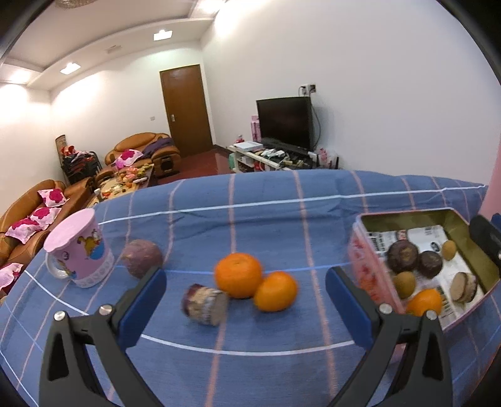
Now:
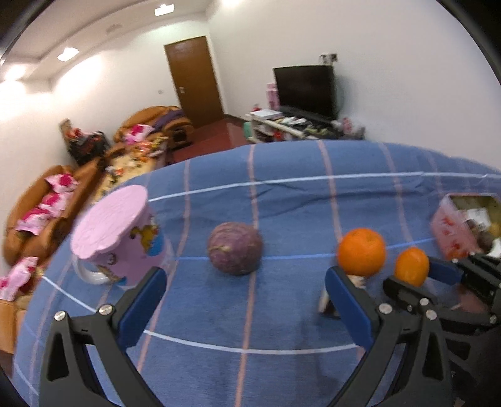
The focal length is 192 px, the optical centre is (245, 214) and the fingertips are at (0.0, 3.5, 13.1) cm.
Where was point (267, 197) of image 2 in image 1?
[180, 223]
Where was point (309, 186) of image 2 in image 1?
[211, 214]
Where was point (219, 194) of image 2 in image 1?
[148, 220]
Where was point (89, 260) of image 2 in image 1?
[51, 254]
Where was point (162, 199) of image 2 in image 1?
[113, 221]
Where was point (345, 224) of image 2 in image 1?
[242, 248]
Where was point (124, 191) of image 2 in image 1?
[83, 211]
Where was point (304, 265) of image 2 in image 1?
[192, 278]
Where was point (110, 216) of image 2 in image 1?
[69, 227]
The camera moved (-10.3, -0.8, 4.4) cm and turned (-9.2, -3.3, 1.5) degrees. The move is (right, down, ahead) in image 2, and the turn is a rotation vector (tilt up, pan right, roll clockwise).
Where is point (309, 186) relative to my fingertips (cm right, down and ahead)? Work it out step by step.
In image 1: (211, 214)
Lens distortion: small
Without the rotation = (211, 214) rotated by (9.2, 3.3, -1.5) degrees = (222, 184)
Shift in x = 222 − 309 = -87 px
Pixels from centre = 222 − 245 = -23 px
Depth = (focal length × move right − pixels from centre × move ahead) / shift = (192 × (-10.3) − (-23) × 4.4) / (-87) = (-1977.6 − (-101.2)) / (-87) = -1876.4 / (-87) = 21.6 cm
Right of the camera ≈ 7.5 cm
Down from the camera ≈ -3.3 cm
From the fingertips = (right, down, depth) − fingertips = (7.5, -3.3, 21.6) − (0.0, 3.5, 13.1) = (7.5, -6.8, 8.5) cm
Is that point where the fingertips would close? no
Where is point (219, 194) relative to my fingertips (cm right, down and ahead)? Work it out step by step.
In image 1: (148, 220)
Lens distortion: too large to triangulate
Depth ≈ 23.5 cm
Right of the camera = (x − centre x) × depth / focal length = (219 − 245) × 23.5 / 192 = -3.2 cm
Down from the camera = (y − centre y) × depth / focal length = (194 − 214) × 23.5 / 192 = -2.4 cm
From the fingertips = (right, down, depth) − fingertips = (-3.2, -2.4, 23.5) − (0.0, 3.5, 13.1) = (-3.2, -5.9, 10.4) cm
Is that point where the fingertips would close? no
